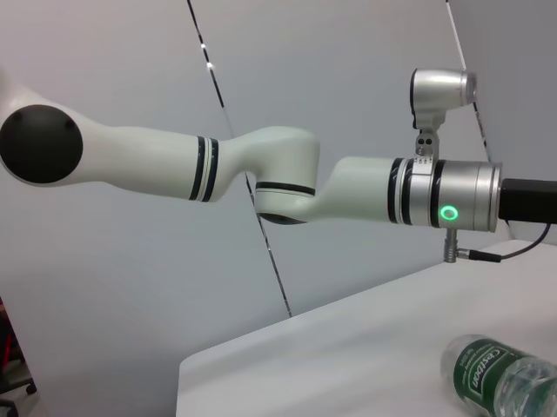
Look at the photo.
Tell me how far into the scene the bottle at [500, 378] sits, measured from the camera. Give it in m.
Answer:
0.405 meters
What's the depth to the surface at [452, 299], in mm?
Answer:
737 millimeters
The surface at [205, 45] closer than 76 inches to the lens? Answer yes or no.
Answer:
Yes
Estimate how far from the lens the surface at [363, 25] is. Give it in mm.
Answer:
867 millimeters
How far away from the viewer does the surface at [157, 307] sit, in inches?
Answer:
33.7 inches
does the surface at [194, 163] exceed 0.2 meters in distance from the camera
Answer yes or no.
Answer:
Yes
